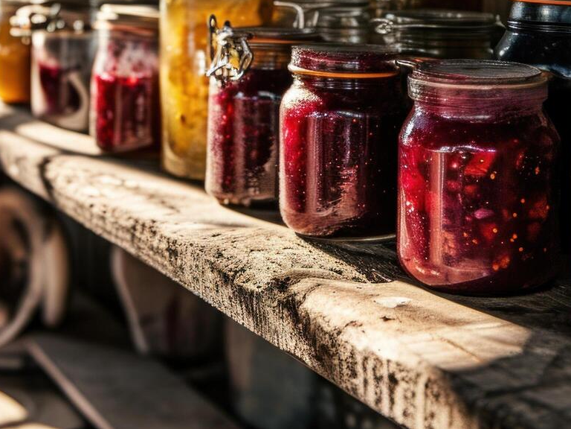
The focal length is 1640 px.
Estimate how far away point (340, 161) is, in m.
0.795
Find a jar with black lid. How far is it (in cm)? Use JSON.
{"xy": [559, 51], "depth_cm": 78.2}
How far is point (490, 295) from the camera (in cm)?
73.5
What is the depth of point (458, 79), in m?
0.718
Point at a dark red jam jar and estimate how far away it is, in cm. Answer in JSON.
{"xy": [476, 177], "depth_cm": 71.4}
